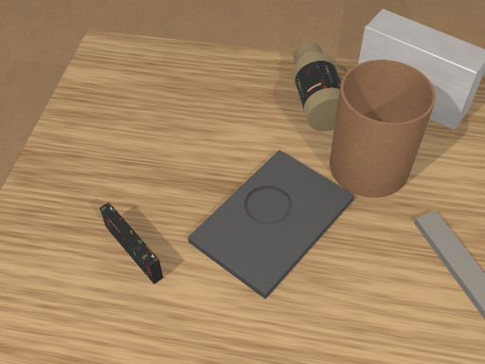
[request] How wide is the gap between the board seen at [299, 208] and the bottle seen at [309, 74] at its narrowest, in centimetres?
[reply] 4.0 cm.
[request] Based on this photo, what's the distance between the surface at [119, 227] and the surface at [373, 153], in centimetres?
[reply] 21.3 cm.
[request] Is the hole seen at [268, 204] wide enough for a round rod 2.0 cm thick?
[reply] Yep.
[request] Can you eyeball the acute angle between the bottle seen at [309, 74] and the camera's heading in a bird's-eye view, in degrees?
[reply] 9°.
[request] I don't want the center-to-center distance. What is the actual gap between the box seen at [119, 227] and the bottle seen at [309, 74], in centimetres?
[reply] 19.7 cm.
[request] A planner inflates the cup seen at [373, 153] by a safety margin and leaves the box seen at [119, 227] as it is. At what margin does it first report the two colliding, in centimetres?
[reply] 17.8 cm.
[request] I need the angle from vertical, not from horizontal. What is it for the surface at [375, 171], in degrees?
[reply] 1°.
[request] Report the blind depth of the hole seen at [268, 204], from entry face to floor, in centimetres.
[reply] 0.5 cm.
